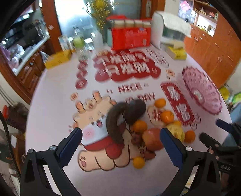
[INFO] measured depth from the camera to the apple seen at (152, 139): 20.3 cm
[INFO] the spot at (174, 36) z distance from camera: 45.4 cm
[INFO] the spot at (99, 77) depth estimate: 38.7 cm
